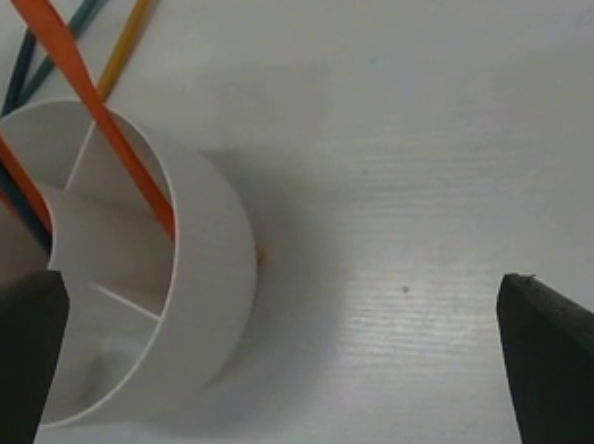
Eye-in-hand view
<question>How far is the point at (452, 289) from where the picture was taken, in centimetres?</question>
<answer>35.6</answer>
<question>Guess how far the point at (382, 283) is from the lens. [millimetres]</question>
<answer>370</answer>
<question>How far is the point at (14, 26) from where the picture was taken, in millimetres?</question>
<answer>508</answer>
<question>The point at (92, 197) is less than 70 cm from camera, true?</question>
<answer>Yes</answer>
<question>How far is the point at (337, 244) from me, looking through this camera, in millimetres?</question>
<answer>383</answer>
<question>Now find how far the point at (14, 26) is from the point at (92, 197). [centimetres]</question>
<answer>22.4</answer>
